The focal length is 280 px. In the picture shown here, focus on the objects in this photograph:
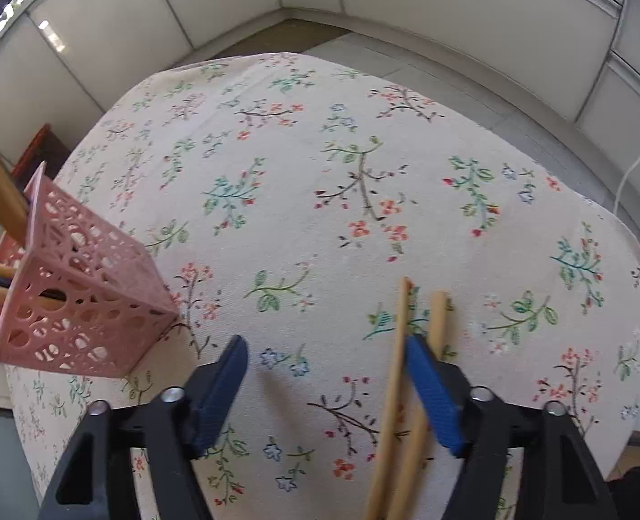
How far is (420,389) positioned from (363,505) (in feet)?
0.221

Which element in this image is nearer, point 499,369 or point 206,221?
point 499,369

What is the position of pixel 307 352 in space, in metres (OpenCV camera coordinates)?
(-0.006, 0.043, 0.124)

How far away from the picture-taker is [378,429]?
0.105 meters

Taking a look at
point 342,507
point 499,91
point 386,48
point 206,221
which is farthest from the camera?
point 386,48

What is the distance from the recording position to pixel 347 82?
192 millimetres

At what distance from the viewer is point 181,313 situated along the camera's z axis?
0.477ft

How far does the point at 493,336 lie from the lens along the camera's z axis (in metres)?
0.109

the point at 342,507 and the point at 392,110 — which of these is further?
the point at 392,110

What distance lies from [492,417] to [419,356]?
0.135 ft

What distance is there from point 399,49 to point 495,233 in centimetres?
80.2

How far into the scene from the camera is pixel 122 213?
190 mm

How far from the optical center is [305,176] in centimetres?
16.1

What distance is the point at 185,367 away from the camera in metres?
0.132

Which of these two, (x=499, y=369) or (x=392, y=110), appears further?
(x=392, y=110)

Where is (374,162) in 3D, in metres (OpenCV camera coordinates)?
(0.032, -0.058, 0.156)

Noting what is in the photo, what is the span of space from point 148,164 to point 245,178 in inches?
4.69

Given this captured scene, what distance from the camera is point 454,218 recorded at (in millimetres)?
134

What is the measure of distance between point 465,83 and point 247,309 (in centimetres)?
73.6

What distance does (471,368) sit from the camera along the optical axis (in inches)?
4.17

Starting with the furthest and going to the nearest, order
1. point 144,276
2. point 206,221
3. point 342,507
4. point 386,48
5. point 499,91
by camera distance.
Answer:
1. point 386,48
2. point 499,91
3. point 206,221
4. point 144,276
5. point 342,507

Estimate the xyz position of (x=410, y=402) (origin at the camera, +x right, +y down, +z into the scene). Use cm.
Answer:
(3.9, 6.2, 10.5)

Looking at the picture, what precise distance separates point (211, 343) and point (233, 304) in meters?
0.024
